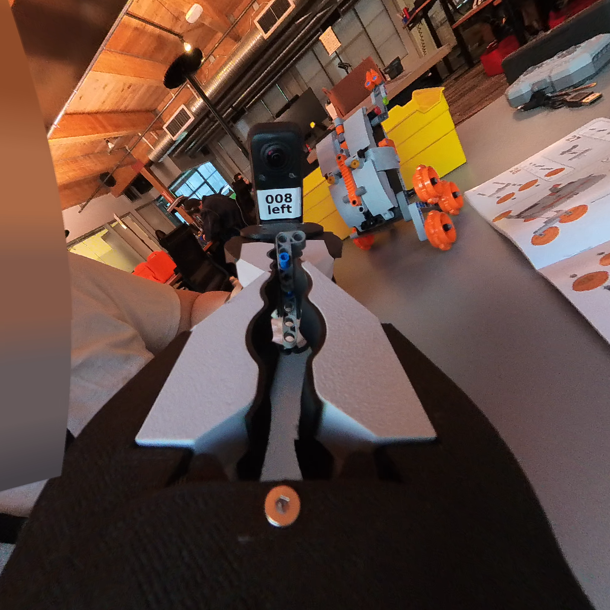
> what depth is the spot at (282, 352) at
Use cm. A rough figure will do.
It's 35cm away.
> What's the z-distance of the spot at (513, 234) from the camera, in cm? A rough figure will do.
Depth: 24cm.
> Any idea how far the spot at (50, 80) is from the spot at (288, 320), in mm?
I get 3651mm.
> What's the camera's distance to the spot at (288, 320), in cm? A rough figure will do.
That's 15cm.
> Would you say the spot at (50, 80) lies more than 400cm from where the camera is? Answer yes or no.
no
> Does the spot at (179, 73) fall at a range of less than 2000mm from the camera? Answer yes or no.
no
